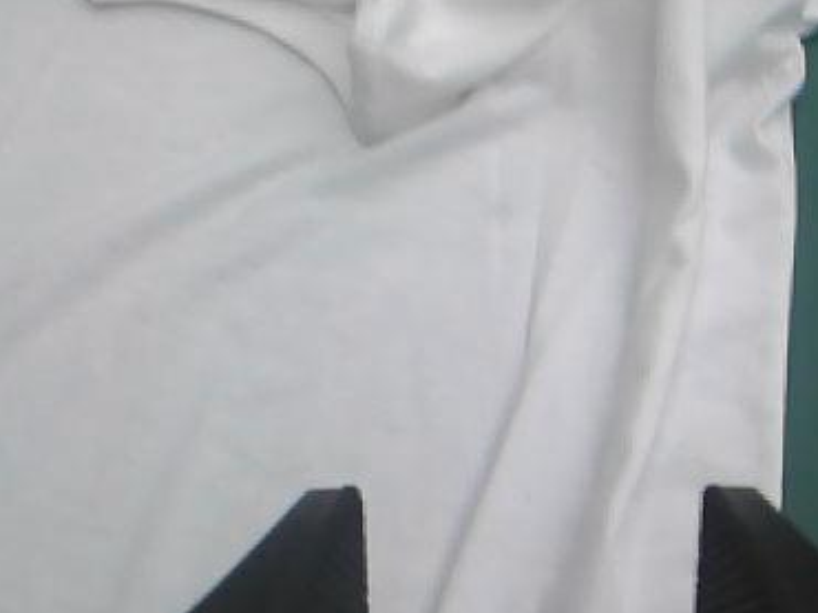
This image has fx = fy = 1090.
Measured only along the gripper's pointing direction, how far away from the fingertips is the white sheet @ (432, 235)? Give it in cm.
around 28cm
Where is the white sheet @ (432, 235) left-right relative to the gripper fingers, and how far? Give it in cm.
3cm left
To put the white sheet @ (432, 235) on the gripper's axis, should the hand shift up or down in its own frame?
down
